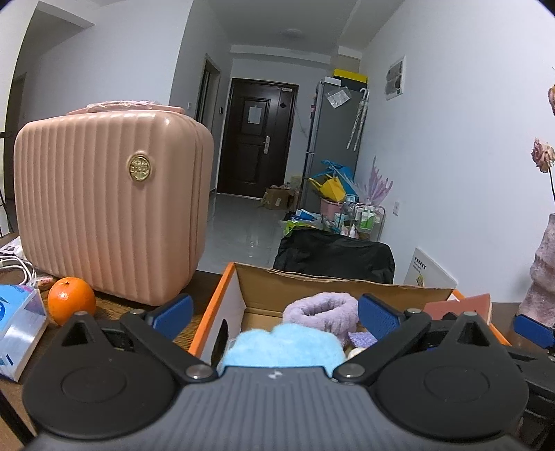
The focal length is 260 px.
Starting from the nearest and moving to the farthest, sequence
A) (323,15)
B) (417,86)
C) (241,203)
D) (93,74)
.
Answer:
(417,86) → (93,74) → (323,15) → (241,203)

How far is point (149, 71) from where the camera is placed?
1994 millimetres

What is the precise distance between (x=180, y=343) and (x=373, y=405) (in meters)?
0.26

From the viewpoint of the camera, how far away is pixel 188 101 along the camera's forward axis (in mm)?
2584

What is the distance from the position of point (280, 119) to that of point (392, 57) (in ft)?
8.82

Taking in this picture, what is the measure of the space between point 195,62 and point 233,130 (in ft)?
6.20

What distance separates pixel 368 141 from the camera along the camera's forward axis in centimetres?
235.9

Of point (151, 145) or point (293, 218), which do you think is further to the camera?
point (293, 218)

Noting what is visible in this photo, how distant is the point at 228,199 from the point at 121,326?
4349 millimetres

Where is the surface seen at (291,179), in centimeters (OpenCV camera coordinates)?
(27.3, -93.3, 450.1)

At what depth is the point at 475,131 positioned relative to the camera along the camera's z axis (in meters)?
0.82

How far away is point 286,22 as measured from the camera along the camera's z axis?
2577 mm

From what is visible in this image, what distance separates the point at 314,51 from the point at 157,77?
2703 millimetres

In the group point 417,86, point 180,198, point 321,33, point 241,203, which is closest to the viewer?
point 180,198

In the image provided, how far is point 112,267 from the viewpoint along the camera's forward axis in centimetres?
26.4

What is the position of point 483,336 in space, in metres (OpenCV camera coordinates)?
(0.079, 0.040, 0.070)

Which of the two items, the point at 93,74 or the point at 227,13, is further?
the point at 227,13

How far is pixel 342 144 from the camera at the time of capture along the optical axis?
265.5cm

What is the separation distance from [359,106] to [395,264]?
186.3 cm

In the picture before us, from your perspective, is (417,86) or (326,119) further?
(326,119)

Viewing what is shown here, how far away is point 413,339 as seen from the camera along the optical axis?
7.4 centimetres

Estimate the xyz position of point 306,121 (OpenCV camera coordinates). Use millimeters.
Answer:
(516, -1920, 4203)

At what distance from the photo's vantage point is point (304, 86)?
3.97 metres
